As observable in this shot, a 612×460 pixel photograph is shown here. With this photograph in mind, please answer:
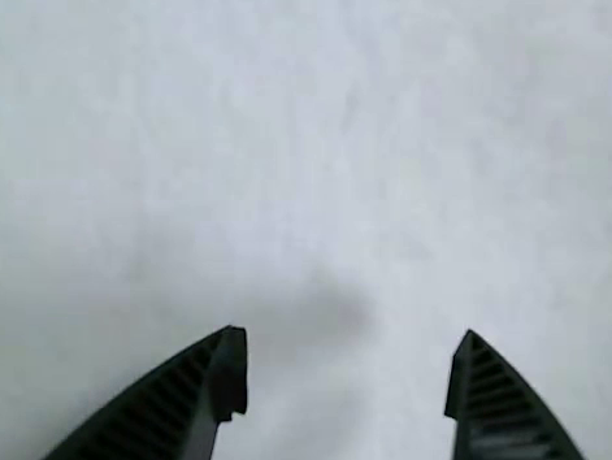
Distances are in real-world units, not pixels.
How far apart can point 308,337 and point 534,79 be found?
92 mm

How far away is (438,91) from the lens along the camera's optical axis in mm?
160

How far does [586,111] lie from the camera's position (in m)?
0.167

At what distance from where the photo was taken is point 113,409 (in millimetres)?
98

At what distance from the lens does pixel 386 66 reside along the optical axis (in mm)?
158

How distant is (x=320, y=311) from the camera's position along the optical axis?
0.147m

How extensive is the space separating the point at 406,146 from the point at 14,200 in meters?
0.098

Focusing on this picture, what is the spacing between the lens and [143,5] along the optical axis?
5.83 inches

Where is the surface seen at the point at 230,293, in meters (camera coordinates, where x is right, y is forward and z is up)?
(-0.019, 0.144, -0.016)

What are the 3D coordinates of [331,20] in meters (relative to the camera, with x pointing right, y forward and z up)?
(0.007, 0.157, 0.054)

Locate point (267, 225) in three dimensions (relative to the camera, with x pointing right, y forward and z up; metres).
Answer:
(-0.010, 0.147, 0.001)

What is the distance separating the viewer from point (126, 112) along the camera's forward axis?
14.4 cm

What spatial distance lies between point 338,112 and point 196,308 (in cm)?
6.2

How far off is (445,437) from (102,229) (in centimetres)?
10.0

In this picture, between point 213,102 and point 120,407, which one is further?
point 213,102

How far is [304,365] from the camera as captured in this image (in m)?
0.145

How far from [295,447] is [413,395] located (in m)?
0.032

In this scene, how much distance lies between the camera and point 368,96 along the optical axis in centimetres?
15.6

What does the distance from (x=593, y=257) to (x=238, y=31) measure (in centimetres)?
11.0

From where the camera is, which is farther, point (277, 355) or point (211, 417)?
point (277, 355)
